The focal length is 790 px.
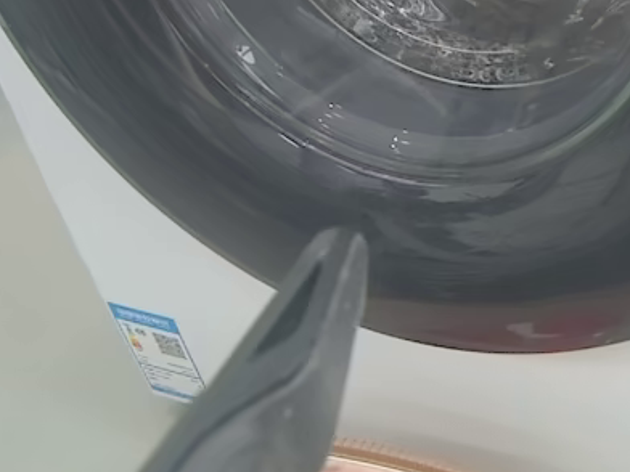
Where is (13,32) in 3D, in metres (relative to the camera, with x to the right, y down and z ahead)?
(-0.149, -0.104, 0.439)

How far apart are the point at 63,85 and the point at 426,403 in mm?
325

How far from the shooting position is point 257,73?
1.526 ft

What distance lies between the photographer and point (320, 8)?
1.463ft

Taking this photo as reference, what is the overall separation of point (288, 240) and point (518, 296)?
138 mm

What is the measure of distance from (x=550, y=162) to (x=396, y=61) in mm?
112

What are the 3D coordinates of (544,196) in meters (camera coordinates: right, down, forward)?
(0.118, -0.020, 0.403)

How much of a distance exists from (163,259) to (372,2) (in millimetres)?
248

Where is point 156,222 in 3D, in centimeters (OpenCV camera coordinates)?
(-10.1, -1.0, 56.1)

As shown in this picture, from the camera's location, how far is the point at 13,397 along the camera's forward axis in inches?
31.25

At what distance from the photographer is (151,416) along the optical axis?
73.7cm

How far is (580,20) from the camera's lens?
37.0 centimetres

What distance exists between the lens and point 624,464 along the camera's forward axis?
526mm

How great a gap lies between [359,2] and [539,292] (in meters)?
0.189

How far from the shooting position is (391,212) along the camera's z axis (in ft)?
1.528

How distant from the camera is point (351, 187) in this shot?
47.2cm

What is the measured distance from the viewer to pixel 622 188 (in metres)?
0.358
